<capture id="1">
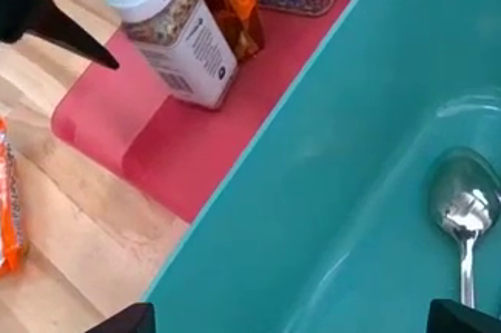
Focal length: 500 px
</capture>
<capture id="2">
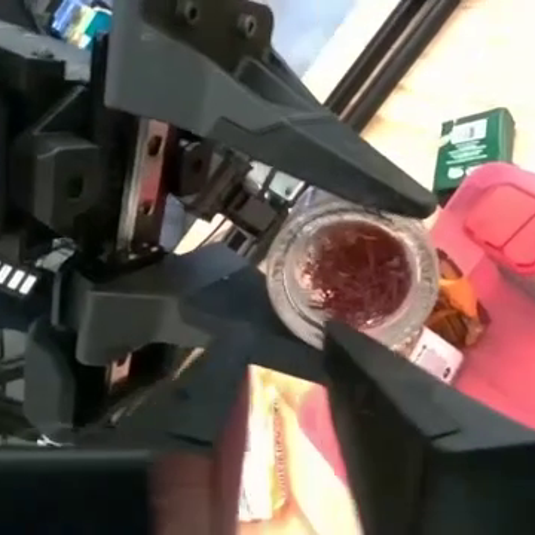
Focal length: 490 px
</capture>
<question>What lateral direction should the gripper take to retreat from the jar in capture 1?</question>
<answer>Right.</answer>
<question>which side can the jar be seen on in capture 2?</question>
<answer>Right.</answer>
